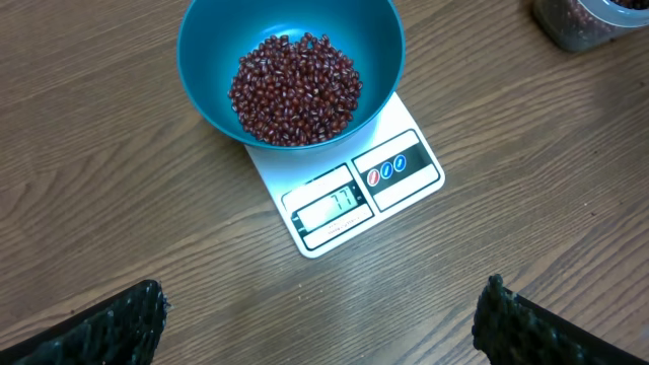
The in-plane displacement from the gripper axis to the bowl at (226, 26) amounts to 8.6cm to the left and 6.9cm up.
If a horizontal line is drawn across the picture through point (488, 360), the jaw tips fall above it.
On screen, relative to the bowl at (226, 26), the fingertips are lower.
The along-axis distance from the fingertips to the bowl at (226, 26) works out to 24.2cm.
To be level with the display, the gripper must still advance 19.0cm.
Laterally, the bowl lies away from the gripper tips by 8.6cm to the left.
